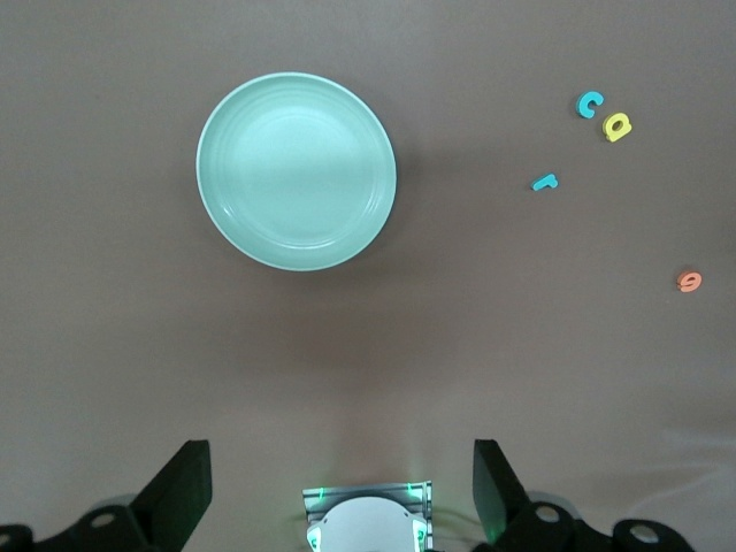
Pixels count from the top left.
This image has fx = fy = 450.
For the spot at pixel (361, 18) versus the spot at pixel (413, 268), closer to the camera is the spot at pixel (361, 18).
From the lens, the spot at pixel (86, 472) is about 63.2 centimetres away.
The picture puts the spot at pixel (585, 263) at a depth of 52.9 centimetres.
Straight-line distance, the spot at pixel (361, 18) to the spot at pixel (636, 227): 37.8 centimetres.
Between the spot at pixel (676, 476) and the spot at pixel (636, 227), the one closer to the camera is the spot at pixel (636, 227).
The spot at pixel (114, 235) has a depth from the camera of 48.7 centimetres.
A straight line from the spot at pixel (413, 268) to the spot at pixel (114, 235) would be 33.5 centimetres long.
